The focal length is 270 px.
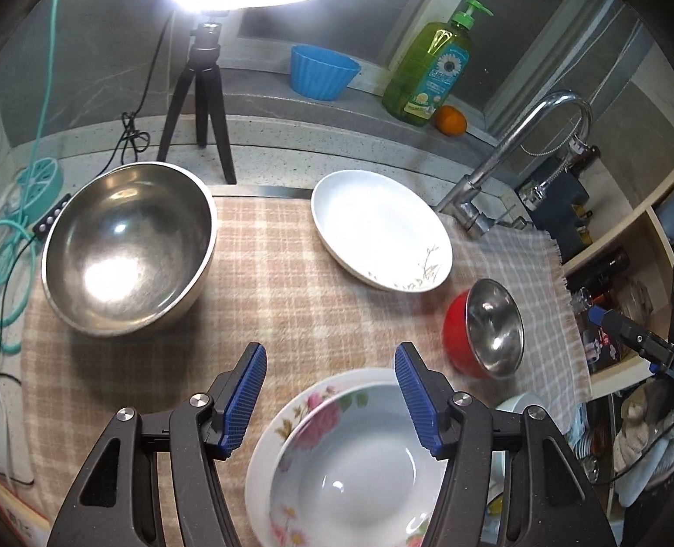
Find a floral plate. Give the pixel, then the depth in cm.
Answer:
(266,446), 15.1 cm

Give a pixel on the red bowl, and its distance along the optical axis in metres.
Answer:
(484,328), 0.283 metres

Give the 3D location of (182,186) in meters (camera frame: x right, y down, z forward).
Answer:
(-0.121, -0.069, 0.178)

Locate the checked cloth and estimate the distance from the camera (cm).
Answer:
(284,293), 23.8 cm

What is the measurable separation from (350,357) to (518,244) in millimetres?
470

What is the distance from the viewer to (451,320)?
254 mm

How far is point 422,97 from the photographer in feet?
1.20

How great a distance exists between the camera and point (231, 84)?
1.002 feet

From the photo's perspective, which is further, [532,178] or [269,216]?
[532,178]

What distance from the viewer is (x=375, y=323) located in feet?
0.84

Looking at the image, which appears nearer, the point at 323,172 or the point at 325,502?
the point at 325,502

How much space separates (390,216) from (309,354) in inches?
8.34

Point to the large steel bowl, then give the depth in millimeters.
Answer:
(127, 246), 171 millimeters

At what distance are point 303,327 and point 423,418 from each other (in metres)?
0.16

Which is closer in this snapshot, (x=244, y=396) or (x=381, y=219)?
(x=244, y=396)

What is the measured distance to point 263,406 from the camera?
0.19 m

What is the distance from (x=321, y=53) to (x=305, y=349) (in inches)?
17.72

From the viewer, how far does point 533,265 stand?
46.7cm

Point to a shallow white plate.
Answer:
(380, 228)

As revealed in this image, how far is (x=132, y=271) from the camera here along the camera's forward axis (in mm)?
172

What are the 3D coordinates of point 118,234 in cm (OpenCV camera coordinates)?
(-18.0, -3.3, 16.5)

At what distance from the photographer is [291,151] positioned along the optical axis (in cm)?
39.4

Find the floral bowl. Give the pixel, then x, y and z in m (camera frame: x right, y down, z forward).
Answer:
(349, 472), at (0.011, 0.160, 0.172)
